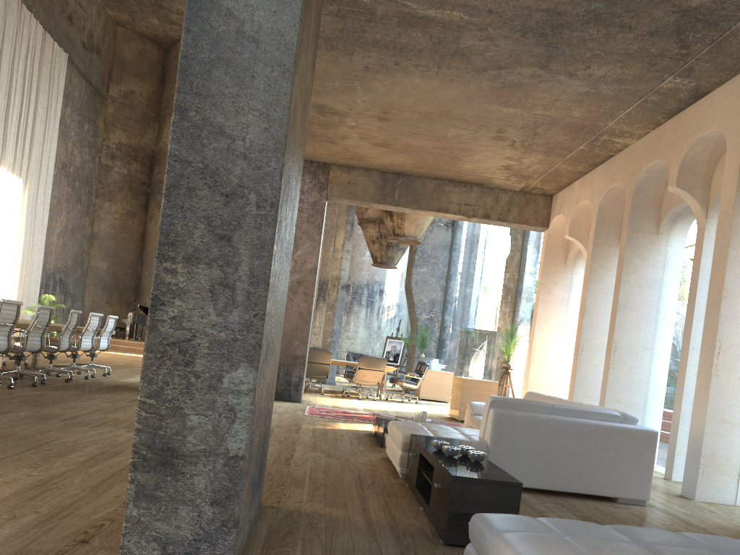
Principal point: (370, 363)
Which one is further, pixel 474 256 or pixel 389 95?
pixel 474 256

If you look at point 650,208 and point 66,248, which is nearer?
point 650,208

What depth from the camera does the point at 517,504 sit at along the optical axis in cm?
326

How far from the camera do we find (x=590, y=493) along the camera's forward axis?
16.4 ft

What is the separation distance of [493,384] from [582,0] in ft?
20.8

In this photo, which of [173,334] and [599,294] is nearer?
[173,334]

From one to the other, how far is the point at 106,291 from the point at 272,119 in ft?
76.0

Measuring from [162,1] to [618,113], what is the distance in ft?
63.3

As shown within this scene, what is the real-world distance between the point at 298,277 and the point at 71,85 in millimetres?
14749

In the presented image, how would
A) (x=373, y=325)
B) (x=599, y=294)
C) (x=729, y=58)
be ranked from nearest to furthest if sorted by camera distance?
1. (x=729, y=58)
2. (x=599, y=294)
3. (x=373, y=325)

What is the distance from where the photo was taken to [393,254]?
19.3 meters

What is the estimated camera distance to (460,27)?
554cm

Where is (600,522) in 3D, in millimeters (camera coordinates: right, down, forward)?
(1541, 1068, 4253)

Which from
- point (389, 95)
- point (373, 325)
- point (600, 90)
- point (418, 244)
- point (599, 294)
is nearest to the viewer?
point (600, 90)

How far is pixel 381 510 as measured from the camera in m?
3.84

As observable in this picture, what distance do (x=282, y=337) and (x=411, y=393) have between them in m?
7.23

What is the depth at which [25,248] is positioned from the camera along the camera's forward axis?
58.7 ft

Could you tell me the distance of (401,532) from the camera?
11.2ft

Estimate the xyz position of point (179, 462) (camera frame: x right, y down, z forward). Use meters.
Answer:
(-0.74, 0.39, 2.47)

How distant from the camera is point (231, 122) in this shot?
8.05ft

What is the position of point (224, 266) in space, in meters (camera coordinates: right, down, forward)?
(-0.57, -0.38, 2.47)

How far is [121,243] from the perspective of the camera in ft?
78.0

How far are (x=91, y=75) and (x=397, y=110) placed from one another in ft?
59.4
